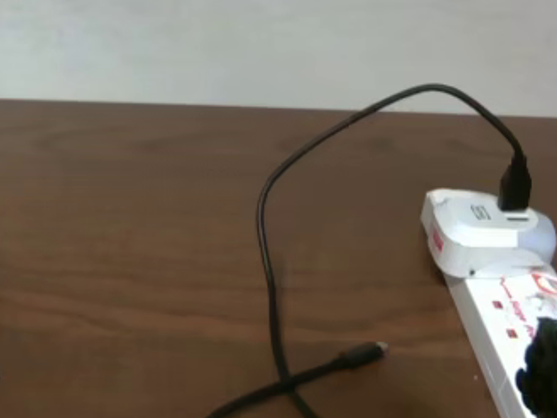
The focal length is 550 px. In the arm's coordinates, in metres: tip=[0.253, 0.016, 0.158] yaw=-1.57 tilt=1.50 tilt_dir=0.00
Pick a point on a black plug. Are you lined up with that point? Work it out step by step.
Black plug: at (513, 200)
Where the gripper would land if lowered straight down: below the picture
Offset right in the picture ≈ 0.168 m
Offset up in the picture ≈ 0.220 m
Picture right, in the arm's axes = (cos(yaw), sin(yaw)) = (cos(-1.57), sin(-1.57)) = (0.001, -1.000)
Picture up, in the arm's axes = (-sin(yaw), cos(yaw)) = (1.000, 0.001)
Move = offset right × picture right + offset up × picture up = 0.168 × (0.001, -1.000) + 0.220 × (1.000, 0.001) = (0.220, -0.168) m
Goal = tip + move = (0.253, 0.016) + (0.220, -0.168) = (0.473, -0.152) m
Distance to move = √(0.220² + (-0.168)²) = 0.277 m
Lined up (within 0.02 m)? 0.277 ≥ 0.02, so no
